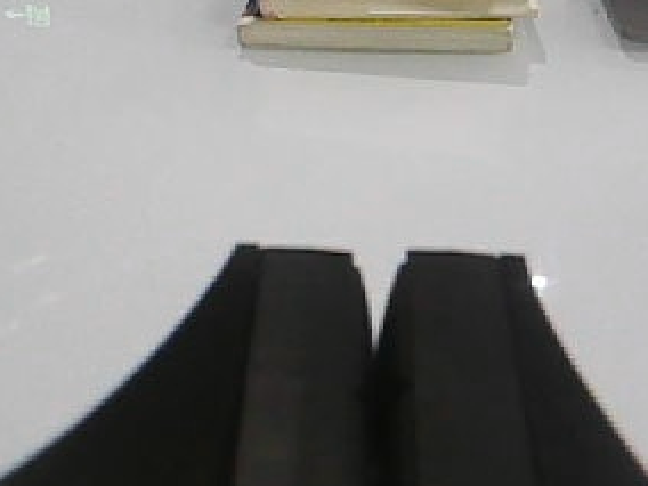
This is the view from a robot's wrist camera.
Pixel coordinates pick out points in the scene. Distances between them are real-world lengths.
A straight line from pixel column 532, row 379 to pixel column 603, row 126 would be 46.0 centimeters long.
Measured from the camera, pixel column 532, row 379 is 9.4 centimeters away.
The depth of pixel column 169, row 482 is 8.2 centimeters.
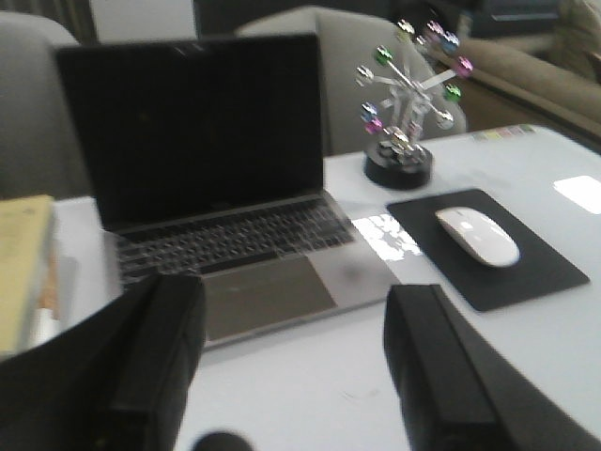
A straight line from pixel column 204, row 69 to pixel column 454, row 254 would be 37.4 centimeters long.
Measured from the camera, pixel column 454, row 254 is 57.2 centimeters away.
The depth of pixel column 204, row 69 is 53.6 centimeters.
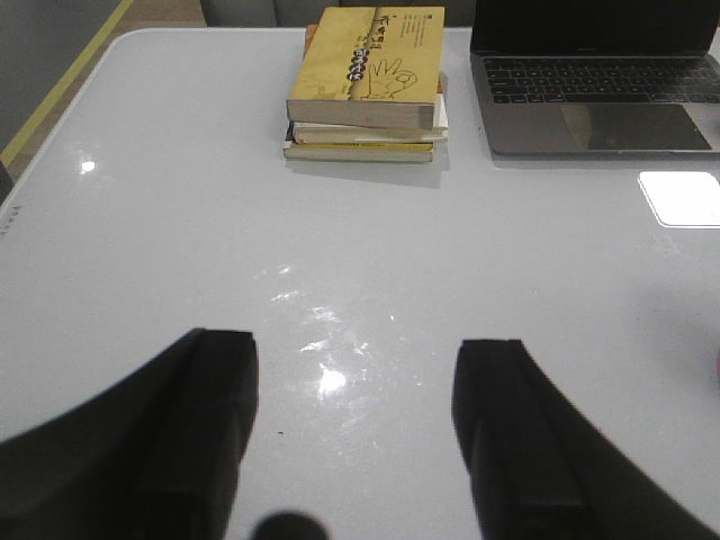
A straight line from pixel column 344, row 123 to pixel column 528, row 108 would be 21.8 centimeters long.
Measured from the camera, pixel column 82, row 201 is 53.0 centimeters away.
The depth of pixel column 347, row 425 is 37.1 centimeters.
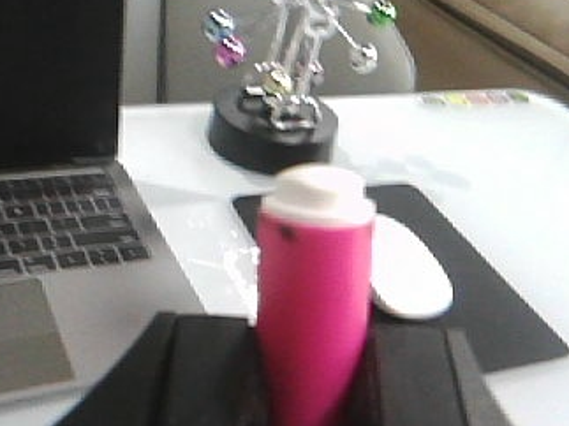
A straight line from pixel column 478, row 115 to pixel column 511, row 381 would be 38.7 centimeters long.
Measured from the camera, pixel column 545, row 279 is 63.0 centimeters away.
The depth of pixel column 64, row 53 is 58.0 centimeters.
